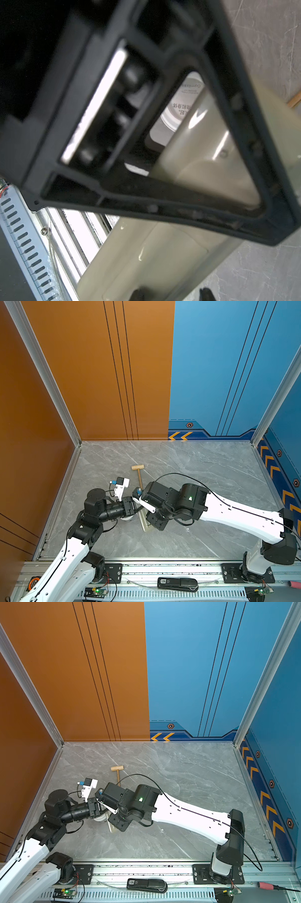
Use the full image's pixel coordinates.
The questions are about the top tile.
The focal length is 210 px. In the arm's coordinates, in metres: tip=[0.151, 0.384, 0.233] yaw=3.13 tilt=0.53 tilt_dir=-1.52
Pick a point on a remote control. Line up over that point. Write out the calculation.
Remote control: at (153, 267)
Going straight down, the gripper lands at: (174, 299)
Offset right in the picture ≈ -0.009 m
Offset up in the picture ≈ 0.015 m
Picture right, in the arm's axes = (cos(yaw), sin(yaw)) = (cos(3.13), sin(3.13)) = (-1.000, 0.012)
Picture up, in the arm's axes = (-sin(yaw), cos(yaw)) = (-0.012, -1.000)
Move = offset right × picture right + offset up × picture up = -0.009 × (-1.000, 0.012) + 0.015 × (-0.012, -1.000) = (0.009, -0.015) m
Goal = tip + move = (0.151, 0.384) + (0.009, -0.015) = (0.160, 0.369) m
Distance to move = √(0.009² + (-0.015)²) = 0.017 m
Lined up already (within 0.02 m)? 0.017 < 0.02, so yes
